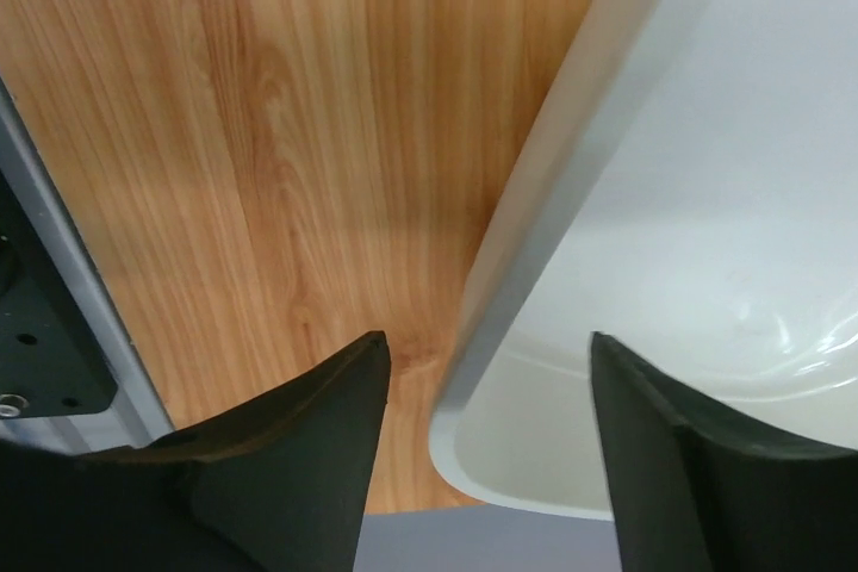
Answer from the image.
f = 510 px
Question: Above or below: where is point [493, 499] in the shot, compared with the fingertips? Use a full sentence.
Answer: In the shot, point [493, 499] is below the fingertips.

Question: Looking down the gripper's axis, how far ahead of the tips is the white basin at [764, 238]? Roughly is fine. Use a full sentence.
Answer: Depth-wise, along the approach, the white basin at [764, 238] lies in front of the fingers by 0.08m.

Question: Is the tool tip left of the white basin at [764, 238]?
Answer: Yep

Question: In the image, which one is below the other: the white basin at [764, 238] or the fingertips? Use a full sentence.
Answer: In the image, the fingertips are below the white basin at [764, 238].

